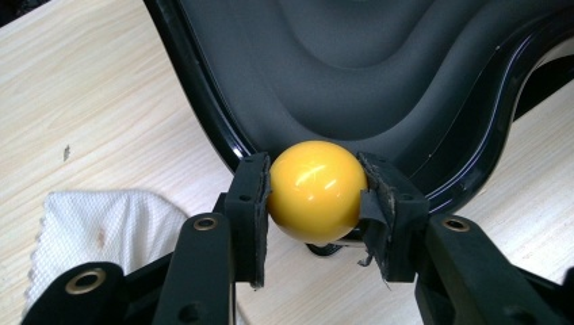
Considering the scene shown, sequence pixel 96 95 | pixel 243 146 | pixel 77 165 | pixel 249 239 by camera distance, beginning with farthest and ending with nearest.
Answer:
pixel 96 95 → pixel 77 165 → pixel 243 146 → pixel 249 239

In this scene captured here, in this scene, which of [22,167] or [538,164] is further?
[22,167]

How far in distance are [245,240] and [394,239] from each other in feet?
0.128

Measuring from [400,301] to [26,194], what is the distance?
325 mm

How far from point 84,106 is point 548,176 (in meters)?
0.405

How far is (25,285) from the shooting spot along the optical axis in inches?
9.21

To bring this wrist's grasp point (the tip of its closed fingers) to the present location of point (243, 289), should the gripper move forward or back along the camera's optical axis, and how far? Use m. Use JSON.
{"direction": "forward", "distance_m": 0.098}

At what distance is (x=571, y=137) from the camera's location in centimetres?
21.8

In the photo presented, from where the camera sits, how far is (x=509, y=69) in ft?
0.402

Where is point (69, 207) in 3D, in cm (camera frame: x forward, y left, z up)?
(24.4, 18.2, -3.8)

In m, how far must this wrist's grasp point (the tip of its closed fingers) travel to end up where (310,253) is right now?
0.117

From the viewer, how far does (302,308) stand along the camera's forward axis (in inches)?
7.97

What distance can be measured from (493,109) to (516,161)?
130 millimetres

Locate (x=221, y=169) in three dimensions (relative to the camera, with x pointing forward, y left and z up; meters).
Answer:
(0.246, 0.055, -0.006)

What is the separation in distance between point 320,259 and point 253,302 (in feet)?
0.184

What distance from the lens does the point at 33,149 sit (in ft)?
0.919

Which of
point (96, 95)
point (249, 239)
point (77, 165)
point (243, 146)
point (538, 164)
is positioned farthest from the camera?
point (96, 95)

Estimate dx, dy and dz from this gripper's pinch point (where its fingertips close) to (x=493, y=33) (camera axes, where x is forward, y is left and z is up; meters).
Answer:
(0.021, -0.086, 0.068)

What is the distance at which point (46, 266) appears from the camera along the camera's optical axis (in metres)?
0.236

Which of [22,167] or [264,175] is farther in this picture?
[22,167]

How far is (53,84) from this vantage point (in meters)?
0.307

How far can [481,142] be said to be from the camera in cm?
12.2

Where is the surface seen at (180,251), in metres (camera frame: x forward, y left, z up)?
(0.061, 0.022, -0.018)

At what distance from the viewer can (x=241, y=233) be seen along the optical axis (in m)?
0.076

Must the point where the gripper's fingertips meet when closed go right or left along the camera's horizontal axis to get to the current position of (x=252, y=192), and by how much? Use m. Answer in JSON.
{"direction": "left", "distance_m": 0.019}

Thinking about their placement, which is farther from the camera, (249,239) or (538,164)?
(538,164)

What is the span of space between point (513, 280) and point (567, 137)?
24.1 cm
